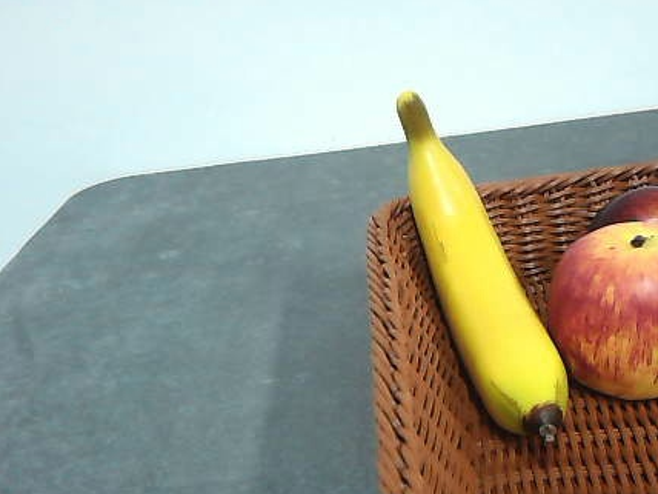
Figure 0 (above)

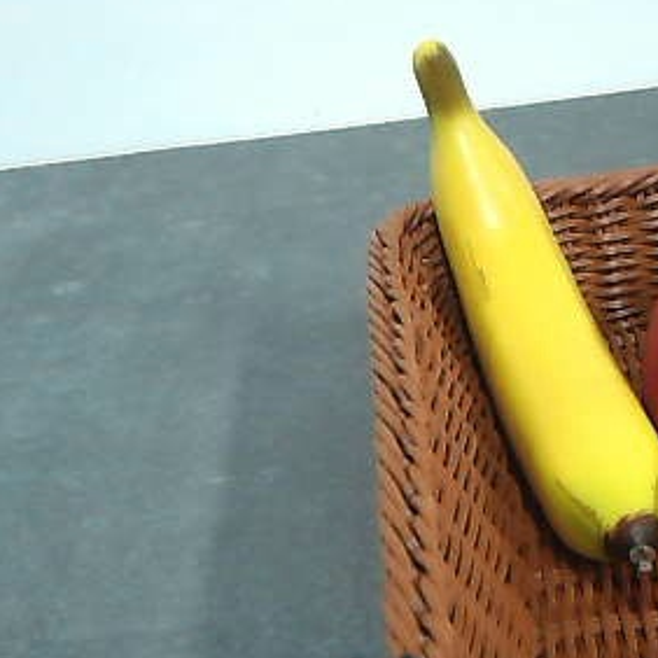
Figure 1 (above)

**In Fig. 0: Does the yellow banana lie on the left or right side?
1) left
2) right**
2

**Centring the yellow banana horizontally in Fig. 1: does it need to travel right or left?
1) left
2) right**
1

